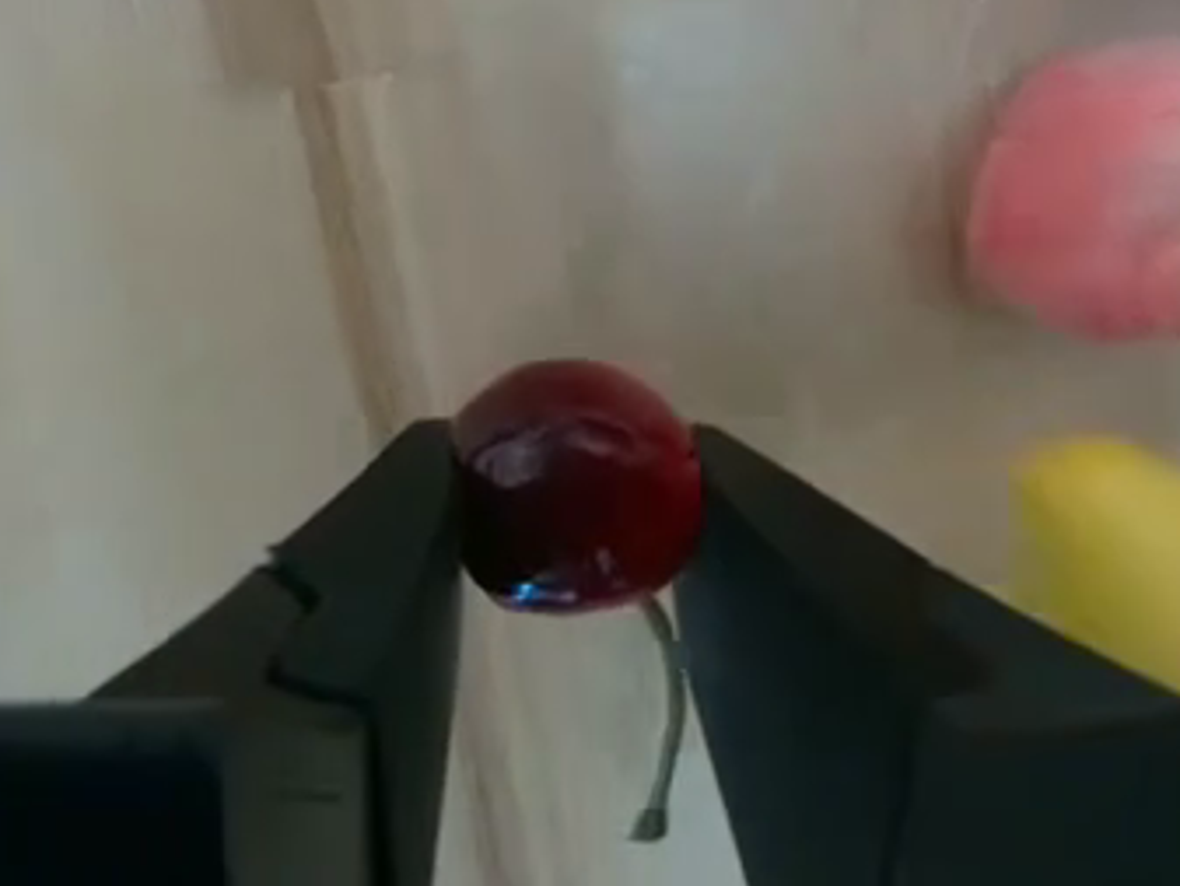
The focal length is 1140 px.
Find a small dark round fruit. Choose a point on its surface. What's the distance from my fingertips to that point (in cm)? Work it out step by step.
Where the fingertips would meet: at (563, 476), depth: about 11.0 cm
Small dark round fruit: at (575, 450), depth: about 8.9 cm
Ahead = object depth - fingertip depth = 8.9 - 11.0 = -2.1 cm
Right of the fingertips: about -0.1 cm
Down from the fingertips: about -0.6 cm
Straight-line distance = sqrt(ahead^2 + right^2 + down^2) = sqrt((-2.1)^2 + (-0.1)^2 + (-0.6)^2) = 2.2 cm
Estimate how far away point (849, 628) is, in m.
0.066
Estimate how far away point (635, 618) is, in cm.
11.0
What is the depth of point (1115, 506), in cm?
10.8
